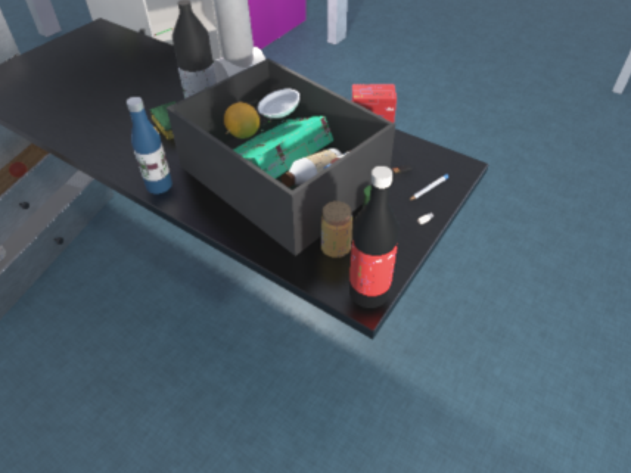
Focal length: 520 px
Query: Check whether the bowl seen at <279, 103> lies at a greater depth than the surface at <515, 330>. (Y/N)
Result: N
Query: Say the depth of the surface at <136, 102>. No need to be exact.
Result: 1.0 m
Query: So how far away from us is the bottle seen at <192, 50> in this picture? No need to be exact.
Result: 1.2 m
